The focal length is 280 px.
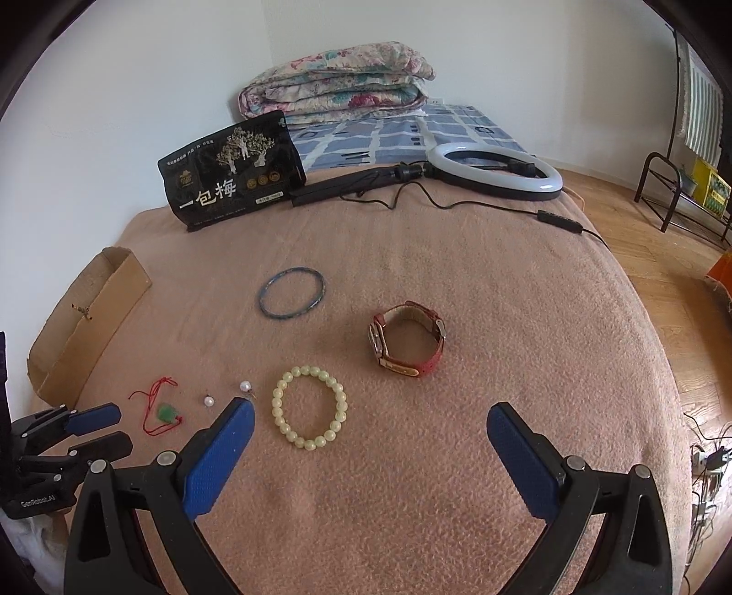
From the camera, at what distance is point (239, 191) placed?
38.4 centimetres

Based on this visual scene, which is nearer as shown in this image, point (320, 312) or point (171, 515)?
point (171, 515)

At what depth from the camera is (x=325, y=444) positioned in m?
0.174

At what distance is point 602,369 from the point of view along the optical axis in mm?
173

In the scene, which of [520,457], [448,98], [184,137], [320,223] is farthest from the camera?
[448,98]

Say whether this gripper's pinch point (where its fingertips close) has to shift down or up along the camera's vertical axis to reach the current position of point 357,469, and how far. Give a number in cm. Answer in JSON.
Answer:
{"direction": "down", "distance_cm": 6.0}

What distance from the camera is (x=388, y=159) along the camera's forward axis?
1.715ft

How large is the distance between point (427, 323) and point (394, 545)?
0.162m

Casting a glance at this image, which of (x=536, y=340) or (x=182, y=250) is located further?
(x=182, y=250)

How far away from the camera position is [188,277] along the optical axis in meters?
0.321

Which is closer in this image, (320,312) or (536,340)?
(536,340)

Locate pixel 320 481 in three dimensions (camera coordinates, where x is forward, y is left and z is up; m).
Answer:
(0.158, 0.031, -0.106)

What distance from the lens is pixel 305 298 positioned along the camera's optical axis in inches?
10.40

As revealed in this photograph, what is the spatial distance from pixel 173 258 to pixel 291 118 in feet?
2.743

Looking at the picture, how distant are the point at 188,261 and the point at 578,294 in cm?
49.8

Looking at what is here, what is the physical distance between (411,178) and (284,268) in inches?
10.10

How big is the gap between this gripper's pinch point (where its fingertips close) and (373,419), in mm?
62

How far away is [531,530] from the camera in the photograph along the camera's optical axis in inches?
4.54

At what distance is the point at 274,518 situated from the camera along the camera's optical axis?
142 mm

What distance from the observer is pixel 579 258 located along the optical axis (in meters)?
0.258

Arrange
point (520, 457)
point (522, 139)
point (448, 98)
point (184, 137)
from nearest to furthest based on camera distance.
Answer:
point (520, 457) < point (184, 137) < point (448, 98) < point (522, 139)

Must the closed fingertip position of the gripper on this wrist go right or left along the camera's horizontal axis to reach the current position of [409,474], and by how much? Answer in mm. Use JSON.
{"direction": "right", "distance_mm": 25}

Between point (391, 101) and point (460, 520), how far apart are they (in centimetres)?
113.0

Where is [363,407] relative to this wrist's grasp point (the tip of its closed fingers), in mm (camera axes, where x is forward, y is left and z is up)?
(59, 4, -25)

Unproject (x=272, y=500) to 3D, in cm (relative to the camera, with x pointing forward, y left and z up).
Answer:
(15.0, 6.3, -12.1)

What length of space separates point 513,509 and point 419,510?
60mm

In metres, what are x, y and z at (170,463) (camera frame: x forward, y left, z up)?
(0.060, 0.059, -0.043)
